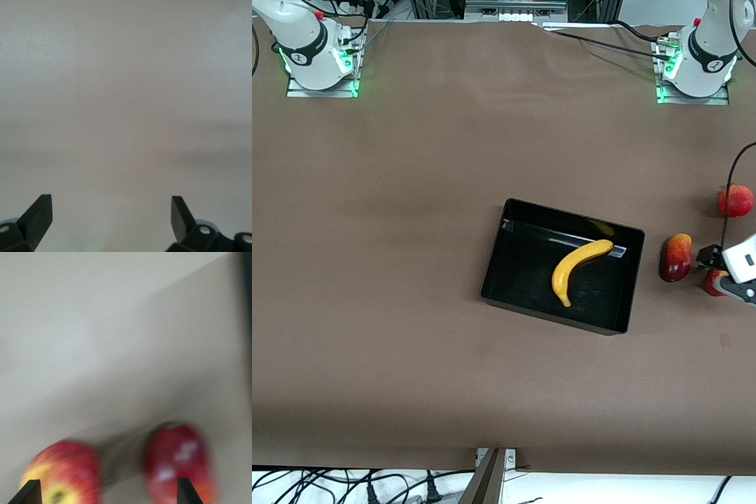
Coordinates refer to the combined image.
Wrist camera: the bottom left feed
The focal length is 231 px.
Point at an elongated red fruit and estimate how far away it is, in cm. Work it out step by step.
Position in the image: (178, 462)
Endpoints: (146, 485), (210, 470)
Size in pixels = sqrt((210 - 146)**2 + (485 - 470)**2) = 66 px
Physical size ~ 6.0 cm
Distance from the camera = focal length * physical size / size in pixels = 231 * 6.0 / 66 = 21.0 cm
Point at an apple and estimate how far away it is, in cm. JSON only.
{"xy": [61, 493], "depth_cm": 18.1}
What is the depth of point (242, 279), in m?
0.23
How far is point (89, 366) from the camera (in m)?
0.23
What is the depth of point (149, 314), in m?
0.23
